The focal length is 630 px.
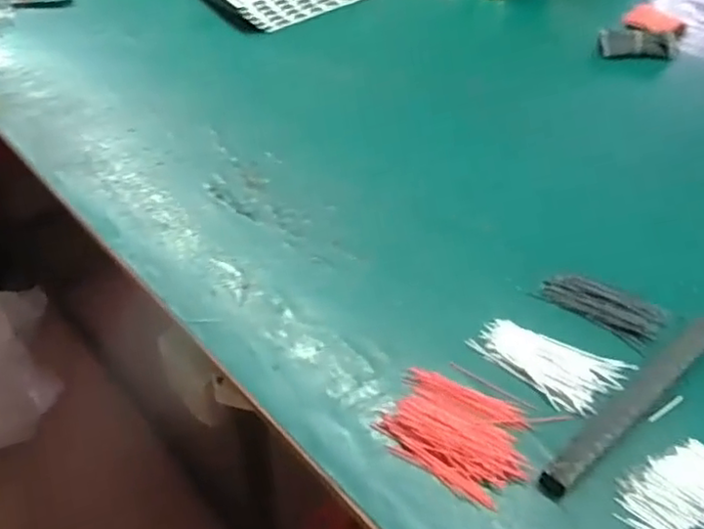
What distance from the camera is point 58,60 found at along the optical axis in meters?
1.06

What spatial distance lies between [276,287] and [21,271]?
1.19m

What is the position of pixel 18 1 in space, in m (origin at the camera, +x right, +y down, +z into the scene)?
(-0.689, -0.546, 1.215)

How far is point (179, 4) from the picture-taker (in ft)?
3.97

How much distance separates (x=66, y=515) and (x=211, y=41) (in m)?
0.92

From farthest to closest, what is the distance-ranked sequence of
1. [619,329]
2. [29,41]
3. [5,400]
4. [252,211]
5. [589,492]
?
[5,400]
[29,41]
[252,211]
[619,329]
[589,492]

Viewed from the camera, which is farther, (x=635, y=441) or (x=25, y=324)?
(x=25, y=324)

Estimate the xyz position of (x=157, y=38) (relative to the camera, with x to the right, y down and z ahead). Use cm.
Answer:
(-35.7, -41.5, 112.3)

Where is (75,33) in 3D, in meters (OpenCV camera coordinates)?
(-0.522, -0.438, 1.131)

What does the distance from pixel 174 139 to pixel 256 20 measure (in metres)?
0.35

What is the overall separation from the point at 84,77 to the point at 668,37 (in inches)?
36.05

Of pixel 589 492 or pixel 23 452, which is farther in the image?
pixel 23 452

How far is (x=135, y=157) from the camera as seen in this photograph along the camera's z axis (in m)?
0.84

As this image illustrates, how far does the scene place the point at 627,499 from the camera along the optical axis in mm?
520

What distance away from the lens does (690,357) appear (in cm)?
60.8

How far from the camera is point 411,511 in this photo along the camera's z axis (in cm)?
49.5

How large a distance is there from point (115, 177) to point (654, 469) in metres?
0.66

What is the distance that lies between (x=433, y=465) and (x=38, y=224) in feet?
4.52

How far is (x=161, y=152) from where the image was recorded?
2.802ft

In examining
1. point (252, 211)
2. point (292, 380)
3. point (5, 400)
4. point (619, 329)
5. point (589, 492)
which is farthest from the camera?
point (5, 400)

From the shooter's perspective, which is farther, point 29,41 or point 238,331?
point 29,41

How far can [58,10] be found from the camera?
3.930ft

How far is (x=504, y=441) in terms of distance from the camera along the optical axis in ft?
1.78
